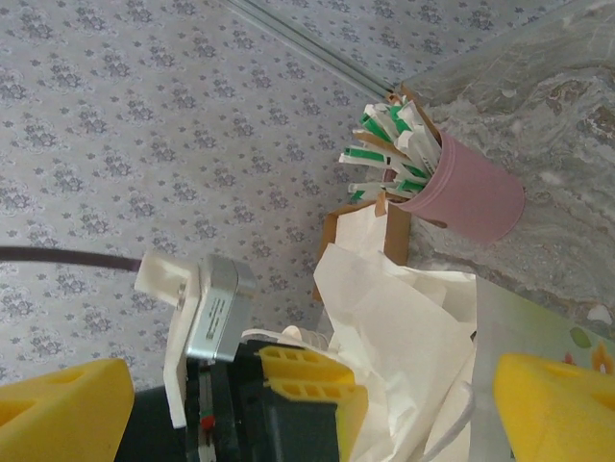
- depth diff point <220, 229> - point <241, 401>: 61.1 cm.
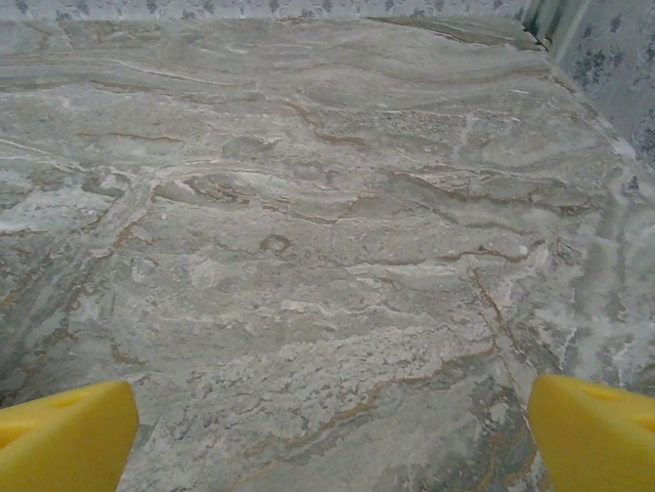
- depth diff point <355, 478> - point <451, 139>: -12.2 cm.
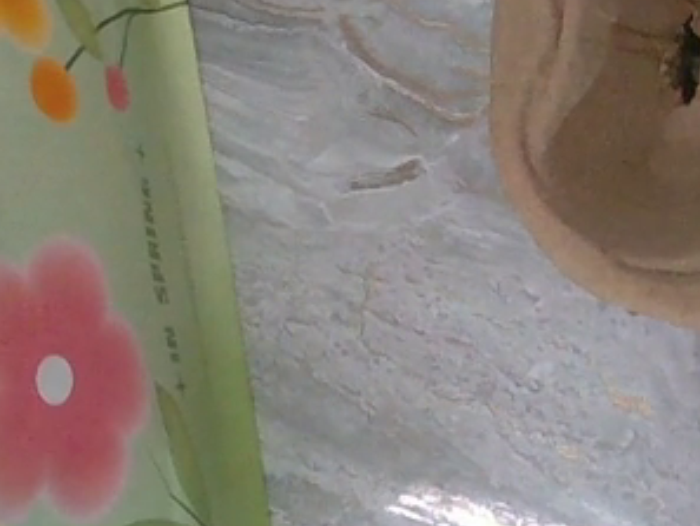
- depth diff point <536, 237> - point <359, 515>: -10.4 cm.
